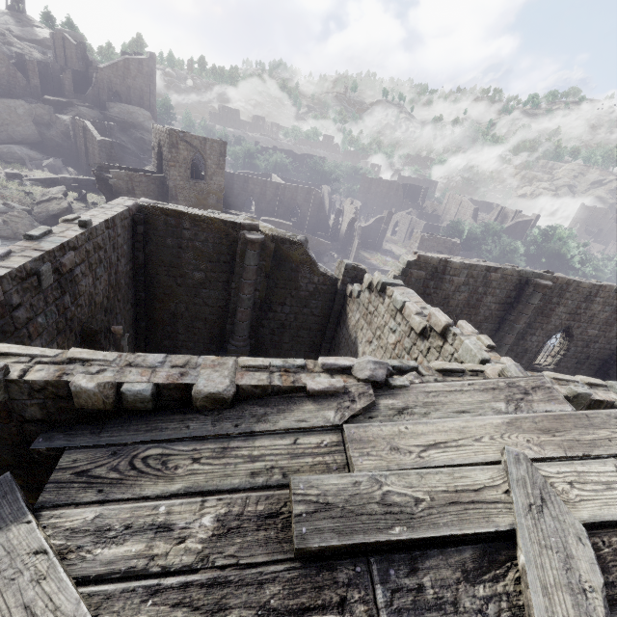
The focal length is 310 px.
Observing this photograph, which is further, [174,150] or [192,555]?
[174,150]

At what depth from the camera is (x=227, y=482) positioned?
3.57m

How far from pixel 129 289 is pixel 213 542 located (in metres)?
11.3

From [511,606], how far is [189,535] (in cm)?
309

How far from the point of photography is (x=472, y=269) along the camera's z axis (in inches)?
602

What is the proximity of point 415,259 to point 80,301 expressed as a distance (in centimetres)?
1299

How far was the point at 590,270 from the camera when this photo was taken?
65000mm

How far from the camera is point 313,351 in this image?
1606 cm

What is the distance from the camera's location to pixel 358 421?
14.0ft

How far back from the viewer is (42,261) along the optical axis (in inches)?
260

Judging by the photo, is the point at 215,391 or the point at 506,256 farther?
the point at 506,256

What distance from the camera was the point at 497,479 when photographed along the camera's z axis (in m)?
3.58

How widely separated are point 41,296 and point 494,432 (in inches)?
347

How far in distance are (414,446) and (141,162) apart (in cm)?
6518

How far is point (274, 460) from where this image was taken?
12.4ft

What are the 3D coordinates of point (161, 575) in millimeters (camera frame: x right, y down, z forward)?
(-1376, 2494, 2887)

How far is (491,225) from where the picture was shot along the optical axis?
60969 millimetres

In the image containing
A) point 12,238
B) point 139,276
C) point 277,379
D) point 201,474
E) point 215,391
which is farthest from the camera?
point 12,238

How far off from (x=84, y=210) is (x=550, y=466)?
4041 cm

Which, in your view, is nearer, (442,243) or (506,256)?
(442,243)

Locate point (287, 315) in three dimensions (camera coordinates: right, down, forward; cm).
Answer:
(-100, 35, 1488)

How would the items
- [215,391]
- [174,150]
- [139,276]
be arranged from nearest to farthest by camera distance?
[215,391], [139,276], [174,150]

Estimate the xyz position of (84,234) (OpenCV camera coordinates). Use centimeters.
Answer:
(-591, -194, 813)
